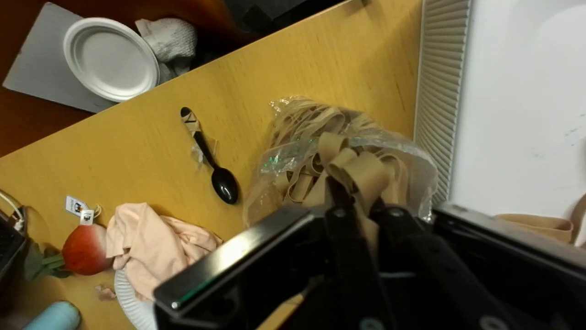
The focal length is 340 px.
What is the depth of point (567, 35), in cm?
23.9
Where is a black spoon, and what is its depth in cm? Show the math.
Location: (225, 184)
Edges: (186, 107), (234, 203)
Apparent size = sqrt((234 - 186)^2 + (203 - 107)^2) = 107 px
Real size: about 15.5 cm
Depth = focal length * real size / apparent size = 340 * 15.5 / 107 = 49.3 cm
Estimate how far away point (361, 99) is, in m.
0.42
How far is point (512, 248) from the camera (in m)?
0.11
